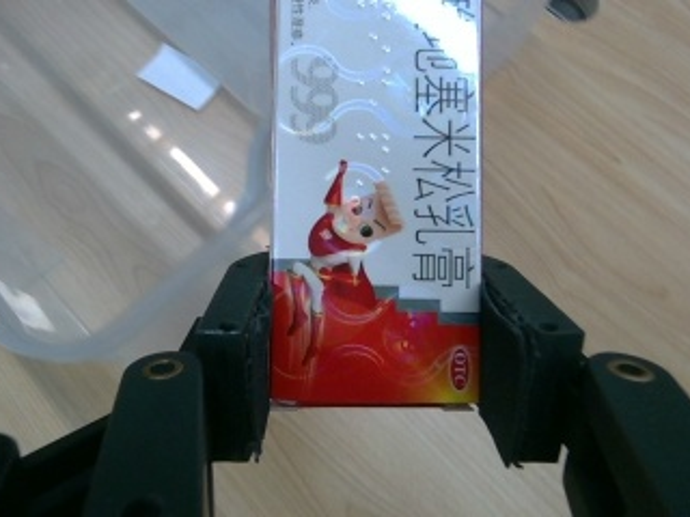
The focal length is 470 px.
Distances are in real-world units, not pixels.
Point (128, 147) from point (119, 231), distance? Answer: Straight line: 5.9 cm.
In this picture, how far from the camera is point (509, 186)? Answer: 31.2 cm from the camera.
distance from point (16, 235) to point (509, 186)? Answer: Around 30.9 cm, point to point.
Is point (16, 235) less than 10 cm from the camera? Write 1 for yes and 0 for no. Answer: 0
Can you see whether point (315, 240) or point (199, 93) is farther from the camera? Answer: Point (199, 93) is farther.
